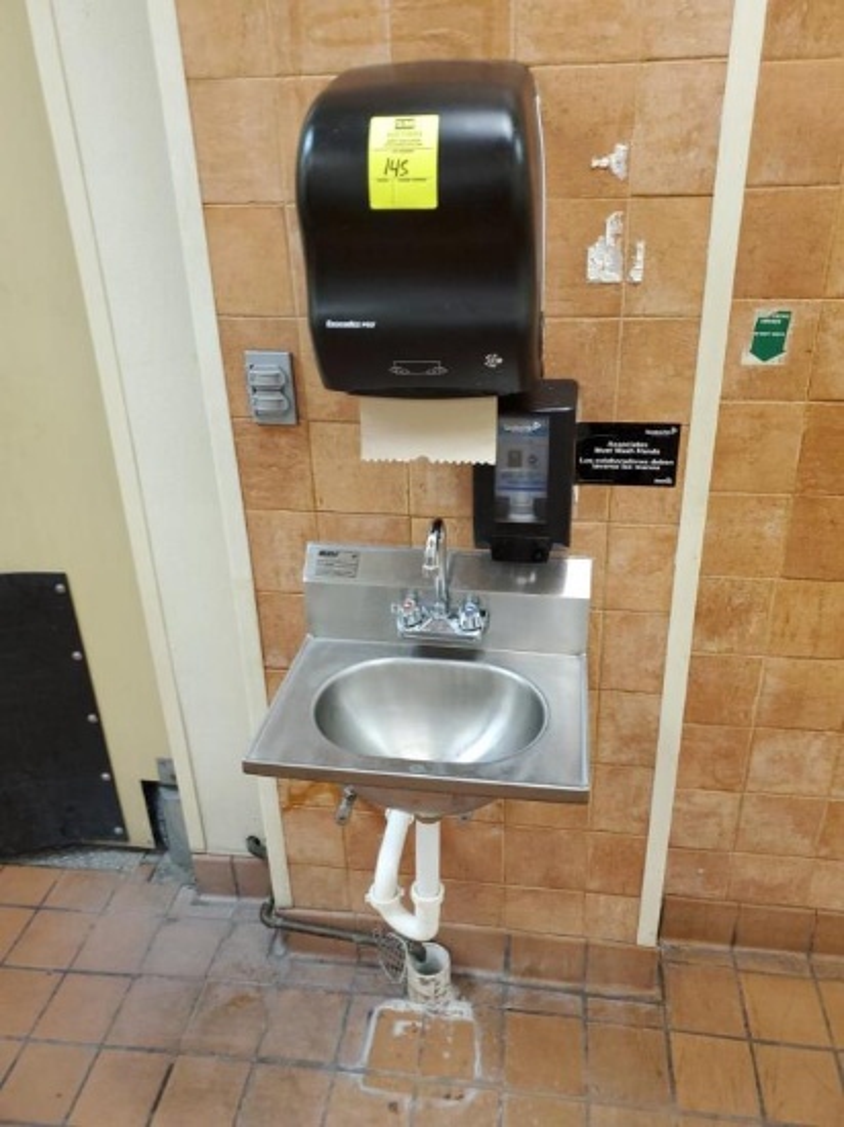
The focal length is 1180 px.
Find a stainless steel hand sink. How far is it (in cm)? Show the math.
Position in the image: (433, 685)
Opposite edges: (277, 693), (584, 681)
Apparent size = sqrt((584 - 277)^2 + (693 - 681)^2) = 307 px
Real size ≈ 46.6 cm
Distance from the camera = focal length * real size / apparent size = 1180 * 46.6 / 307 = 179.1 cm
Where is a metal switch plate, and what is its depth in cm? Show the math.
Position in the image: (271, 386)
Opposite edges: (263, 351), (279, 423)
Apparent size = sqrt((279 - 263)^2 + (423 - 351)^2) = 74 px
Real size ≈ 10.8 cm
Distance from the camera = focal length * real size / apparent size = 1180 * 10.8 / 74 = 172.2 cm
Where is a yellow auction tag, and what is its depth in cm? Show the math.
Position in the image: (404, 162)
Opposite edges: (398, 210), (408, 115)
Apparent size = sqrt((408 - 398)^2 + (210 - 115)^2) = 96 px
Real size ≈ 10.9 cm
Distance from the camera = focal length * real size / apparent size = 1180 * 10.9 / 96 = 134.0 cm
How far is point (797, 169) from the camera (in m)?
1.569
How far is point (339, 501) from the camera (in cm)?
180.8
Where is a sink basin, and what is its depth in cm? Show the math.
Position in the image: (431, 712)
Opposite edges: (314, 707), (545, 716)
Apparent size = sqrt((545 - 314)^2 + (716 - 707)^2) = 231 px
Real size ≈ 35.4 cm
Distance from the camera = focal length * real size / apparent size = 1180 * 35.4 / 231 = 180.8 cm
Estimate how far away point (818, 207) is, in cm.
158.6
